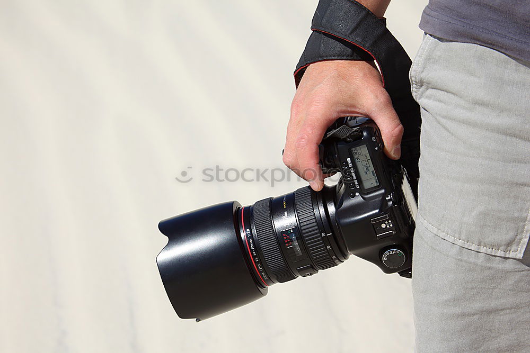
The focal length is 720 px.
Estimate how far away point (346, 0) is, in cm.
65.4
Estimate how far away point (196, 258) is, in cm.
70.9
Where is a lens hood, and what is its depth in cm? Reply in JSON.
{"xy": [206, 263], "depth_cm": 71.0}
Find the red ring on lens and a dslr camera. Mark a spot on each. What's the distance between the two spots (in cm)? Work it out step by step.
Red ring on lens: at (248, 248), depth ≈ 72.2 cm
Dslr camera: at (294, 228), depth ≈ 71.4 cm
Offset across the image ≈ 5.0 cm
Depth offset = 72.2 − 71.4 = 0.8 cm
Total distance = √(offset across the image² + depth offset²) = √(5.0² + 0.8²) = 5.1 cm
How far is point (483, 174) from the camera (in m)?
0.54
